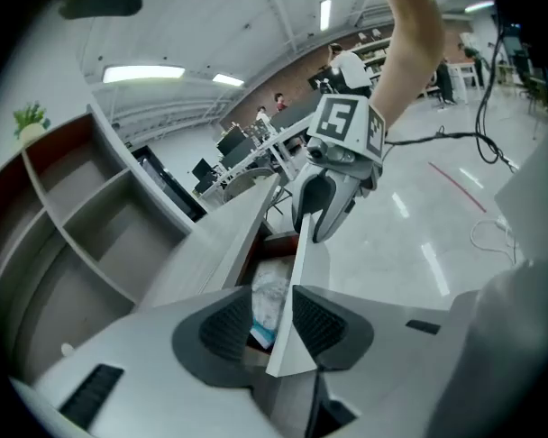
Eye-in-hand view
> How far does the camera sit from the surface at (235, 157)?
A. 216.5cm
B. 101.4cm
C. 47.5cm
A.
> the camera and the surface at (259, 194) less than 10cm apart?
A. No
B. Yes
A.
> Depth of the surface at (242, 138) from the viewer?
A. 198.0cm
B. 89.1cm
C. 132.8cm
A.
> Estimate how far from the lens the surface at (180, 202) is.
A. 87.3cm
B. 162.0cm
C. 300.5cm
C.
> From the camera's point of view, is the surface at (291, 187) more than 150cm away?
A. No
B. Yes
B.
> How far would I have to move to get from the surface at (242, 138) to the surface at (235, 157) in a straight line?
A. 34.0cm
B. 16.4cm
A.
